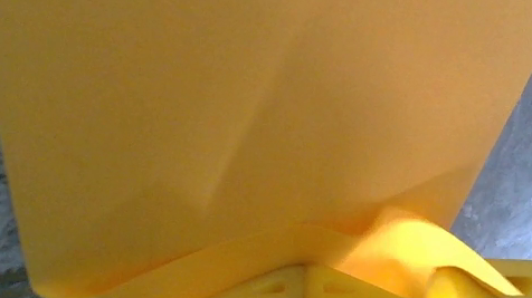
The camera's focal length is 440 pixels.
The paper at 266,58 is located 5.6 cm from the end effector's fingertips.
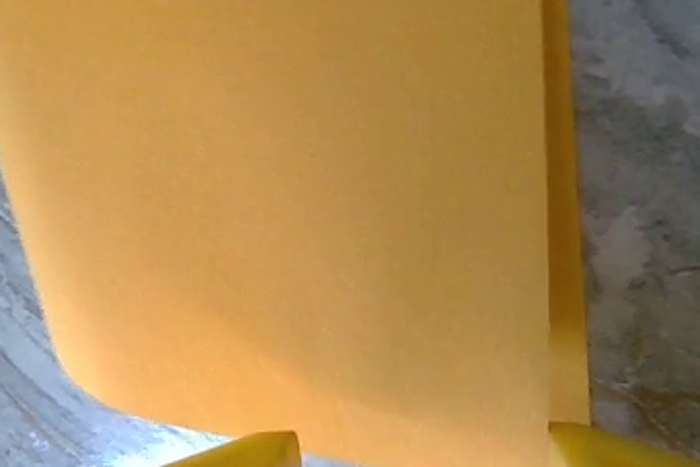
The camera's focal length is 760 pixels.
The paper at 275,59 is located 5.3 cm from the end effector's fingertips.
